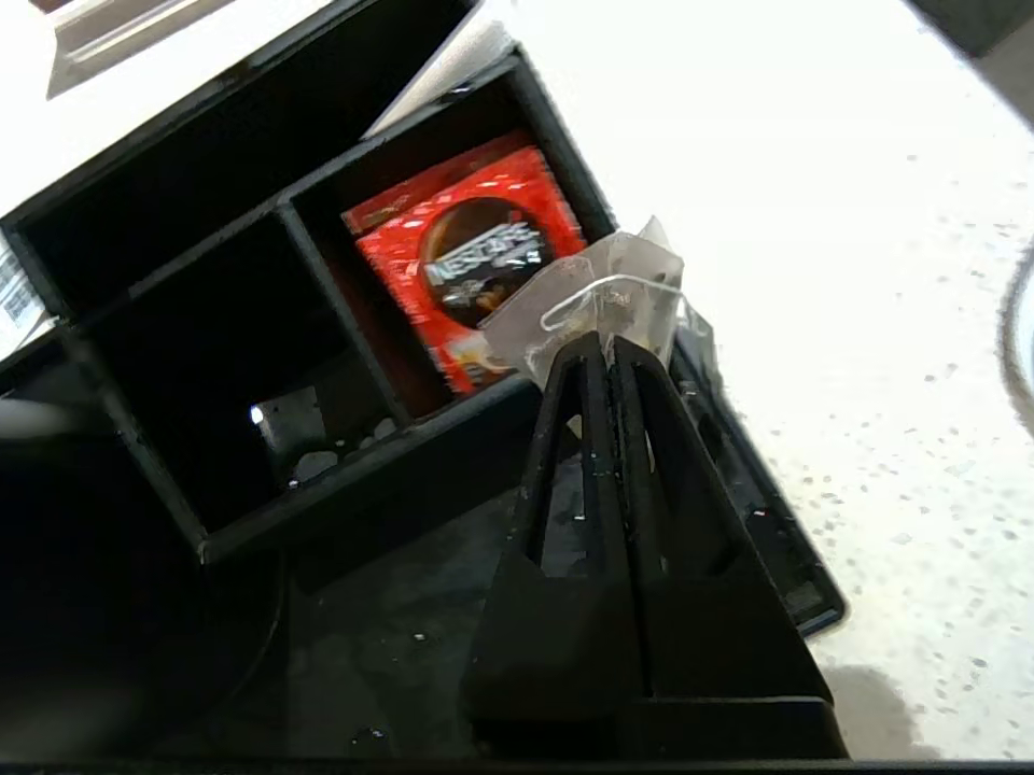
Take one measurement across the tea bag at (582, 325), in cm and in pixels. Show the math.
Actual span ≈ 4.3 cm
Opposite edges: (504, 365), (682, 277)
Span in the image = √((682 - 504)² + (365 - 277)²) = 199 px
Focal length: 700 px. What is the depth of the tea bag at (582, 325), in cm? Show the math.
Distance = focal length · actual span / span in the image = 700 · 4.3 / 199 = 15.1 cm
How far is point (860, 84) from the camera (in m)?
0.261
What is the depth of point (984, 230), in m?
0.248
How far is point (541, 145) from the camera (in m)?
0.210
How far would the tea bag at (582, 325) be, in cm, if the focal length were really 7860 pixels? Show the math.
Distance = focal length · actual span / span in the image = 7860 · 4.3 / 199 = 169.8 cm
